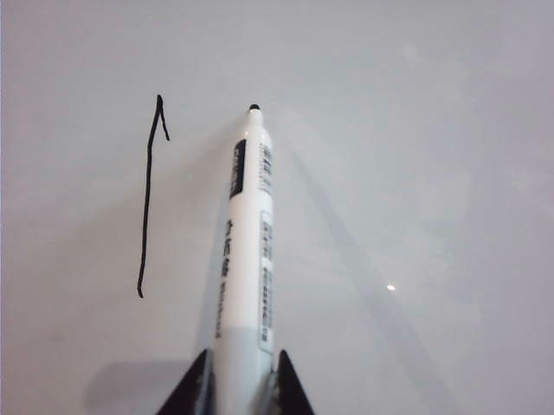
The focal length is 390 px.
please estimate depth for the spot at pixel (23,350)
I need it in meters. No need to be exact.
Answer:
0.28 meters.
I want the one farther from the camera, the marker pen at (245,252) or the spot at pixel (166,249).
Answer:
The spot at pixel (166,249).
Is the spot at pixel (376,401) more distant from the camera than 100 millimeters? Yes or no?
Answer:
Yes.
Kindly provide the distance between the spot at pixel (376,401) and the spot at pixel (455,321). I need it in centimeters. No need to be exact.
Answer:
7 centimeters.
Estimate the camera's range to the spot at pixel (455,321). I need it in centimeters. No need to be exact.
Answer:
20 centimeters.
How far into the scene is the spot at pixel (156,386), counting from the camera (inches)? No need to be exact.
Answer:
10 inches.
